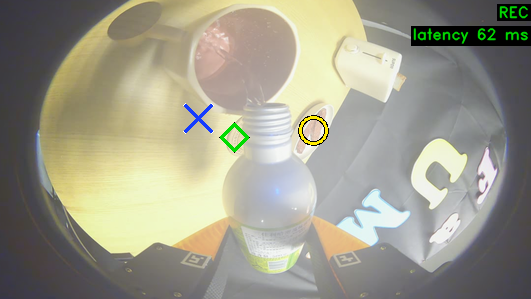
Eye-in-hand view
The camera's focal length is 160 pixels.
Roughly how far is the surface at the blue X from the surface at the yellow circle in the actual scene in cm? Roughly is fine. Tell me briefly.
Best guess: 34 centimeters.

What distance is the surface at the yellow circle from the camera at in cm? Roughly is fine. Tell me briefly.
Approximately 45 centimeters.

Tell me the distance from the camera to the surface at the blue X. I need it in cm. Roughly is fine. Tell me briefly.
20 centimeters or so.

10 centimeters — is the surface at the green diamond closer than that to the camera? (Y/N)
N

